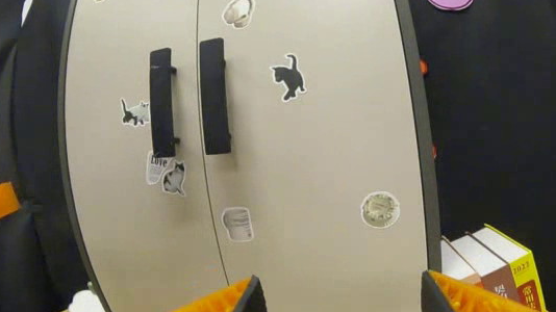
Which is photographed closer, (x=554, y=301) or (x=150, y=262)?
(x=150, y=262)

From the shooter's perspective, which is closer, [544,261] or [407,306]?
[407,306]

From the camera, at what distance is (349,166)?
0.373 m

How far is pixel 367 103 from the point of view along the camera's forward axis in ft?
1.200

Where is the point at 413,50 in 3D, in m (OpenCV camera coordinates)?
(0.162, -0.144, 0.356)

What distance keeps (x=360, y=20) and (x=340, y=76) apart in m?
0.085

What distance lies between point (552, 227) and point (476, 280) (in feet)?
2.136

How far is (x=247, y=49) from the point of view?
380 millimetres

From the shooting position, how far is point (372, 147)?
368 mm

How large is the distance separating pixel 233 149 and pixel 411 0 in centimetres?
75.4

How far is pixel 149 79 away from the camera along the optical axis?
14.53 inches

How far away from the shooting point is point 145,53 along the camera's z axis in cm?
40.6

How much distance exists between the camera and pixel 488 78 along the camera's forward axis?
29.06 inches

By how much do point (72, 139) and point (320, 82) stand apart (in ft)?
1.276

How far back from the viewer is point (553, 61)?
0.662m

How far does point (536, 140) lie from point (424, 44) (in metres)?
0.447

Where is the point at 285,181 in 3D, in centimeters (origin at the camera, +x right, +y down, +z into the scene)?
(0.9, 3.4, 38.5)

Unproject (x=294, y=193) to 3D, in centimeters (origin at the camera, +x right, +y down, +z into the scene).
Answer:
(1.8, 5.0, 38.4)

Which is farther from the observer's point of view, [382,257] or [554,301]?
[554,301]

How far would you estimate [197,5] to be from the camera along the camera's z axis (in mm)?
388

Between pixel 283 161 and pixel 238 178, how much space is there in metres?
0.059
